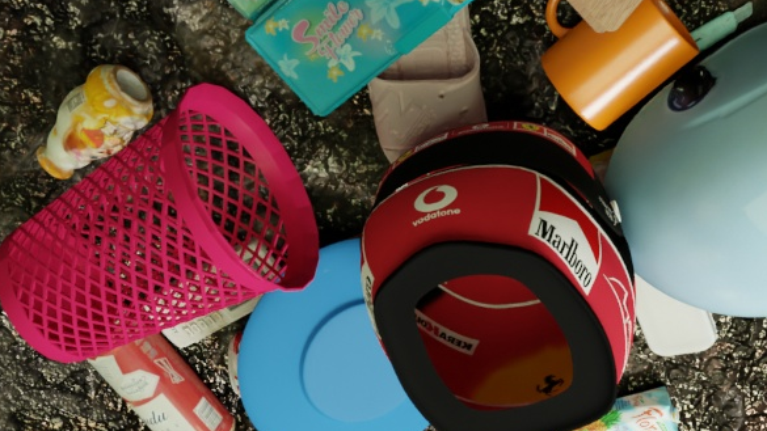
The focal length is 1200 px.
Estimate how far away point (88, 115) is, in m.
0.981
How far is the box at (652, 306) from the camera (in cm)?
105.1
